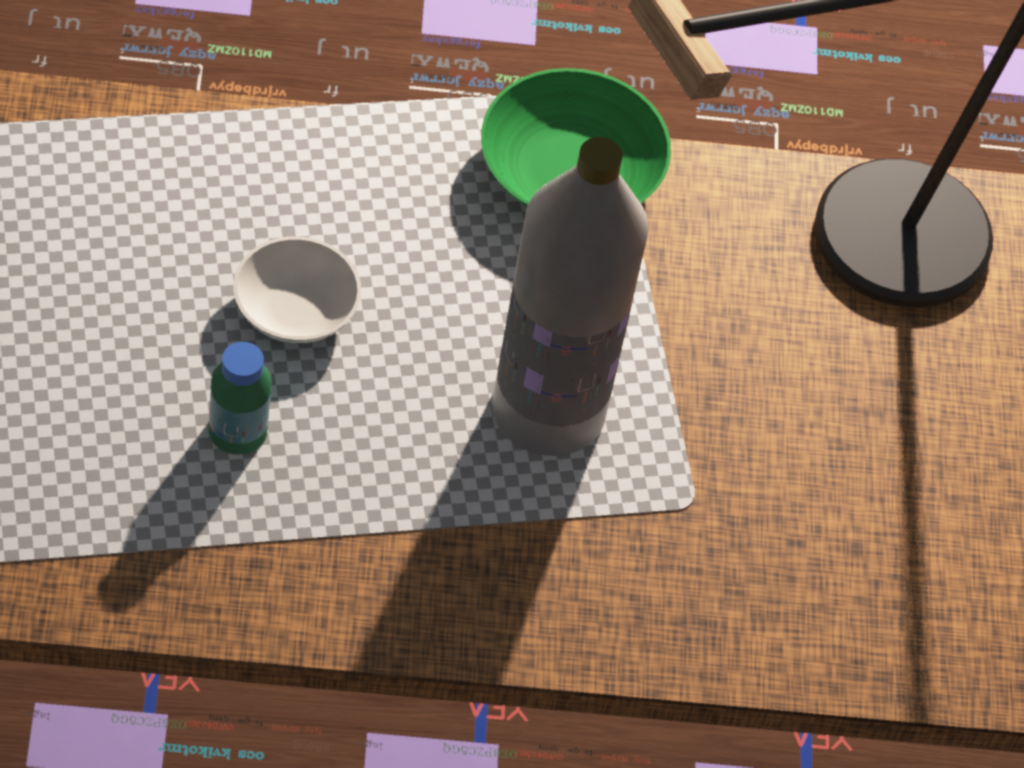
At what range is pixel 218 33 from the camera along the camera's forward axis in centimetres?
366.0

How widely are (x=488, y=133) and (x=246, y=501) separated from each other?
0.385 metres

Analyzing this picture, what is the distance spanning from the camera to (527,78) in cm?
270.6

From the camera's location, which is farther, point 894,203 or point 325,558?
point 894,203

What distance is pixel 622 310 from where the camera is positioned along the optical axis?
2.417 meters

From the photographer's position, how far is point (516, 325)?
244.7 cm

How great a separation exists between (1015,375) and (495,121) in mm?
459

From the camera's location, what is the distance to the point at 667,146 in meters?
2.681

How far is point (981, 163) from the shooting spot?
3670 mm

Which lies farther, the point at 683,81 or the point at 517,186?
the point at 517,186

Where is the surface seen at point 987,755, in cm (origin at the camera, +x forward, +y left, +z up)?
(324.8, -45.9, -35.8)

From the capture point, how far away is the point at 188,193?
2.649 m

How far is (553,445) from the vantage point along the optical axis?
253.3cm

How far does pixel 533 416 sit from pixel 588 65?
1243mm

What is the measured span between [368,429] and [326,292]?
12.7cm

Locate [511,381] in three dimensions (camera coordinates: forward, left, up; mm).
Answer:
(2496, 0, 2)

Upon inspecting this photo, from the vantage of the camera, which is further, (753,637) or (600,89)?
(600,89)
